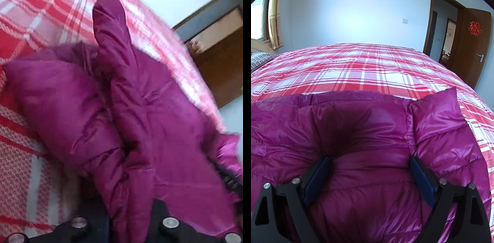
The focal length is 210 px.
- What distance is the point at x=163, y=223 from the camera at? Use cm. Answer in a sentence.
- As far as I can tell, the point at x=163, y=223 is 7 cm from the camera.
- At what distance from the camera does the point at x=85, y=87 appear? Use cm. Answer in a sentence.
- Seen from the camera, the point at x=85, y=87 lies at a depth of 11 cm.
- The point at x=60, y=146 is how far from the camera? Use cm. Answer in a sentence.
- In camera coordinates, the point at x=60, y=146 has a depth of 10 cm.
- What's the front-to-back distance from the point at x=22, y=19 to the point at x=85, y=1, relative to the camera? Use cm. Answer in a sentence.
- The point at x=85, y=1 is farther from the camera than the point at x=22, y=19 by 13 cm.
